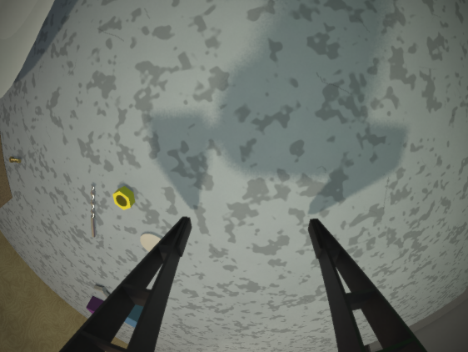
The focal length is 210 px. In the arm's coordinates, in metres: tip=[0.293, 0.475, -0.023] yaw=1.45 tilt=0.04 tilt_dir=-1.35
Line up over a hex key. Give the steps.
Hex key: pixel (102, 289)
Going straight down, the gripper lands at: (250, 212)
Offset right in the picture ≈ -0.178 m
Offset up in the picture ≈ -0.141 m
Picture right, in the arm's axes = (cos(yaw), sin(yaw)) = (cos(1.45), sin(1.45)) = (0.121, 0.993)
Picture up, in the arm's axes = (-sin(yaw), cos(yaw)) = (-0.993, 0.121)
Move = offset right · picture right + offset up · picture up = -0.178 · (0.121, 0.993) + (-0.141) · (-0.993, 0.121) = (0.118, -0.194) m
New position = tip + move = (0.293, 0.475) + (0.118, -0.194) = (0.411, 0.281) m
Length of the move = √(0.118² + (-0.194)²) = 0.227 m
Lined up before moving (within 0.02 m)? 0.227 ≥ 0.02, so no
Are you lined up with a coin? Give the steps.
Coin: pixel (149, 240)
Going straight down, the gripper lands at: (250, 212)
Offset right in the picture ≈ -0.073 m
Offset up in the picture ≈ -0.031 m
Picture right, in the arm's axes = (cos(yaw), sin(yaw)) = (cos(1.45), sin(1.45)) = (0.121, 0.993)
Picture up, in the arm's axes = (-sin(yaw), cos(yaw)) = (-0.993, 0.121)
Move = offset right · picture right + offset up · picture up = -0.073 · (0.121, 0.993) + (-0.031) · (-0.993, 0.121) = (0.022, -0.076) m
New position = tip + move = (0.293, 0.475) + (0.022, -0.076) = (0.315, 0.399) m
Length of the move = √(0.022² + (-0.076)²) = 0.079 m
Lined up (within 0.02 m)? 0.079 ≥ 0.02, so no
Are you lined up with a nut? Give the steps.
Nut: pixel (121, 200)
Going straight down, the gripper lands at: (250, 212)
Offset right in the picture ≈ -0.084 m
Offset up in the picture ≈ 0.004 m
Picture right, in the arm's axes = (cos(yaw), sin(yaw)) = (cos(1.45), sin(1.45)) = (0.121, 0.993)
Picture up, in the arm's axes = (-sin(yaw), cos(yaw)) = (-0.993, 0.121)
Move = offset right · picture right + offset up · picture up = -0.084 · (0.121, 0.993) + 0.004 · (-0.993, 0.121) = (-0.014, -0.083) m
New position = tip + move = (0.293, 0.475) + (-0.014, -0.083) = (0.279, 0.392) m
Length of the move = √((-0.014)² + (-0.083)²) = 0.084 m
Lined up (within 0.02 m)? 0.084 ≥ 0.02, so no
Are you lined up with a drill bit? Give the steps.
Drill bit: pixel (92, 212)
Going straight down, the gripper lands at: (250, 212)
Offset right in the picture ≈ -0.120 m
Offset up in the picture ≈ -0.012 m
Picture right, in the arm's axes = (cos(yaw), sin(yaw)) = (cos(1.45), sin(1.45)) = (0.121, 0.993)
Picture up, in the arm's axes = (-sin(yaw), cos(yaw)) = (-0.993, 0.121)
Move = offset right · picture right + offset up · picture up = -0.120 · (0.121, 0.993) + (-0.012) · (-0.993, 0.121) = (-0.003, -0.121) m
New position = tip + move = (0.293, 0.475) + (-0.003, -0.121) = (0.290, 0.354) m
Length of the move = √((-0.003)² + (-0.121)²) = 0.121 m
Lined up (within 0.02 m)? 0.121 ≥ 0.02, so no
